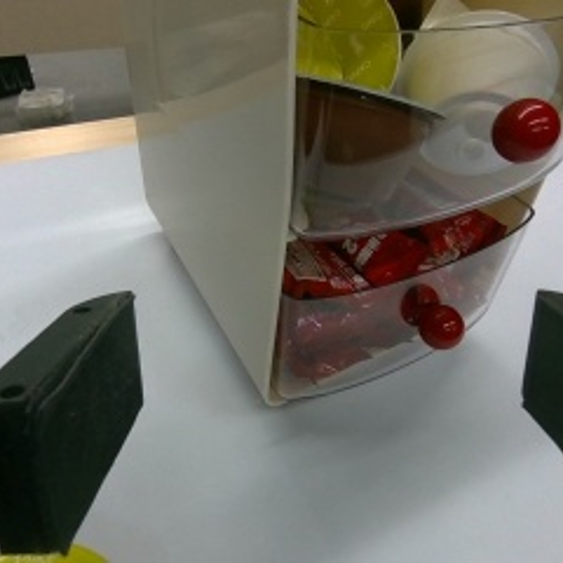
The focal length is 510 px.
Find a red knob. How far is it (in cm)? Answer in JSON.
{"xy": [526, 132], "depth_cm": 13.3}
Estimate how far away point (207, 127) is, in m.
0.173
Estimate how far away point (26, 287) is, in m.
0.272
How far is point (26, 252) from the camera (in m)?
0.292
